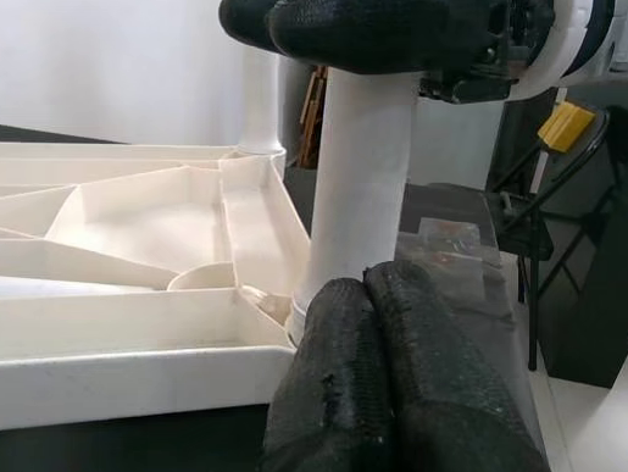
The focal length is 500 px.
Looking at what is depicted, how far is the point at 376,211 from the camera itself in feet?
0.624

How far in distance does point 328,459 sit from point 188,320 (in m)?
0.197

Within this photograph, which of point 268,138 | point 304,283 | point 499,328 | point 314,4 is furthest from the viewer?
point 268,138

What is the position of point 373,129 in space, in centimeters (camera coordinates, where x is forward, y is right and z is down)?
(17.2, 2.1, -3.7)

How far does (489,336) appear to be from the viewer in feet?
1.044

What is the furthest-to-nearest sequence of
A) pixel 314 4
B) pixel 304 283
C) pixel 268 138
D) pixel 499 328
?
pixel 268 138
pixel 499 328
pixel 304 283
pixel 314 4

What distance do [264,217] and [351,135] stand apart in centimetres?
20.7

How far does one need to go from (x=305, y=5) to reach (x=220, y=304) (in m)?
0.162

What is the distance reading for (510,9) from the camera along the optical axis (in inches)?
6.36

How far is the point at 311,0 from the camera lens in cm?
13.0

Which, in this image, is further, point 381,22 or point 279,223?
point 279,223

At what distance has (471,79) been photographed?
0.174 m

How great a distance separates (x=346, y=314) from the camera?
7.4cm

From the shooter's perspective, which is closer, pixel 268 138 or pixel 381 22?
pixel 381 22

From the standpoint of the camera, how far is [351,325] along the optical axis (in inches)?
2.80

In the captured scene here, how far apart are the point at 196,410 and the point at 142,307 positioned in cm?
5.7

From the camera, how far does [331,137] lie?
7.17 inches

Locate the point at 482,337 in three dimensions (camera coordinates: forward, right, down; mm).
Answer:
(316, 110, 66)

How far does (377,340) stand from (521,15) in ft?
0.478

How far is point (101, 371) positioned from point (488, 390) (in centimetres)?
18.5

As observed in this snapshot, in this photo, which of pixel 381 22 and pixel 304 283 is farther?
pixel 304 283

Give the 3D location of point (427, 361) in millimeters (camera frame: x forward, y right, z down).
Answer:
(64, 15, 16)

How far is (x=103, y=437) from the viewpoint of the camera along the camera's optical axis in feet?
0.711
